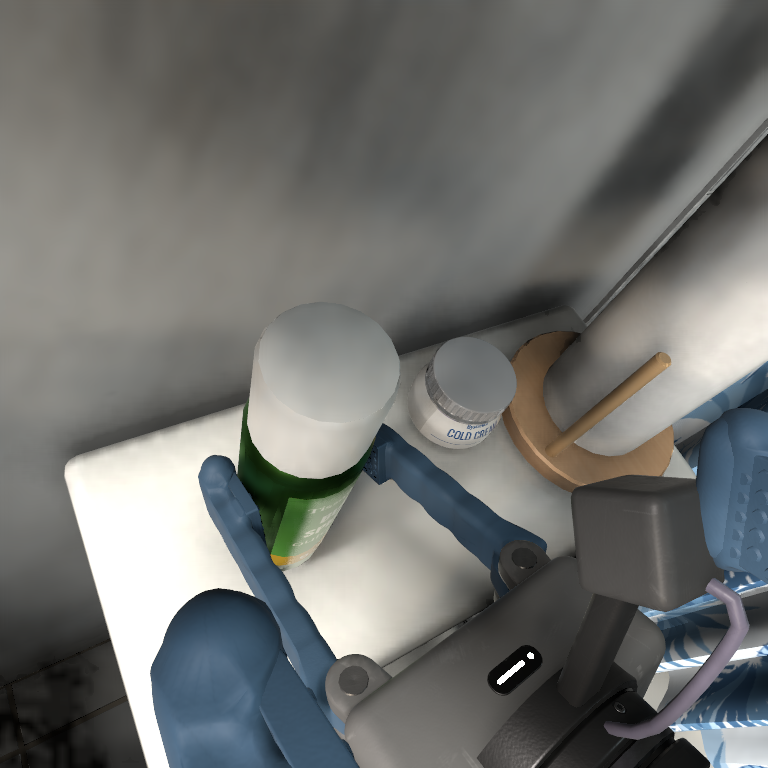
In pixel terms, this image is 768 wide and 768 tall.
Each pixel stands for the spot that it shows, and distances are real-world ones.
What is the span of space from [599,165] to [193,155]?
0.273m

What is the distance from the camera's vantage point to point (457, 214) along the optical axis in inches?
13.99

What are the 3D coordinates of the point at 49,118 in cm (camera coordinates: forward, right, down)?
(19.3, -11.2, -8.9)

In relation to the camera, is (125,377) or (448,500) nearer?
(448,500)

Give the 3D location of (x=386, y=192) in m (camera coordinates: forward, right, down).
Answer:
(0.306, 0.001, -0.102)

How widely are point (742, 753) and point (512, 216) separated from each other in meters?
0.739

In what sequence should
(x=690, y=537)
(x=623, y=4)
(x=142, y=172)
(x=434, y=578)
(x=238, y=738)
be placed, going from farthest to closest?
(x=434, y=578)
(x=623, y=4)
(x=142, y=172)
(x=690, y=537)
(x=238, y=738)

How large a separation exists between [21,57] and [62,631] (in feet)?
2.550

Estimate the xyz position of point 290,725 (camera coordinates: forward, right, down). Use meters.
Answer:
(0.061, -0.010, 0.036)

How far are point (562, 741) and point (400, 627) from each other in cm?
22.1

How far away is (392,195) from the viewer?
0.311 metres

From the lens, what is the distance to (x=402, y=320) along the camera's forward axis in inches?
17.47

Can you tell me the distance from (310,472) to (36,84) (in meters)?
0.156

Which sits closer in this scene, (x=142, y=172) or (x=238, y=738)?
(x=238, y=738)

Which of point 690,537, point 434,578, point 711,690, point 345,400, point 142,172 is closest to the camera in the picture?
point 690,537

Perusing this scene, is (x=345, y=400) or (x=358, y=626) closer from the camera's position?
(x=345, y=400)

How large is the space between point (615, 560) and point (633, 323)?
10.61 inches

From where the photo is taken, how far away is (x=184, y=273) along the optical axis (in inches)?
11.30

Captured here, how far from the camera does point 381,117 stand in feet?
0.855

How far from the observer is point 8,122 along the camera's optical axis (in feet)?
0.618

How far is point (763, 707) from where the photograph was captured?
61.7 centimetres

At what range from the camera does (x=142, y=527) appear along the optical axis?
0.352 metres

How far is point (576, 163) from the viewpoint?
36.9 centimetres
